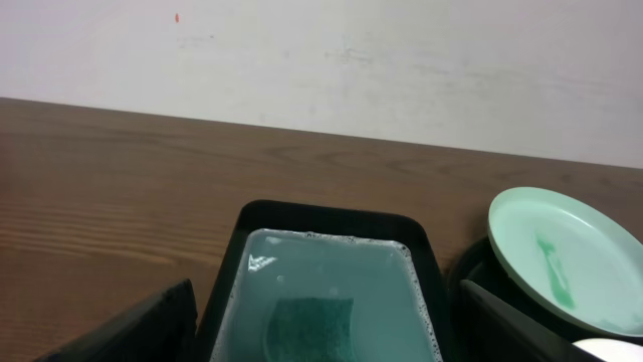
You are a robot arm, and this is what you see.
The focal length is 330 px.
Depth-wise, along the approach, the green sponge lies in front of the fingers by 11.5 centimeters.
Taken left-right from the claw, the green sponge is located 1.2 centimeters to the left.
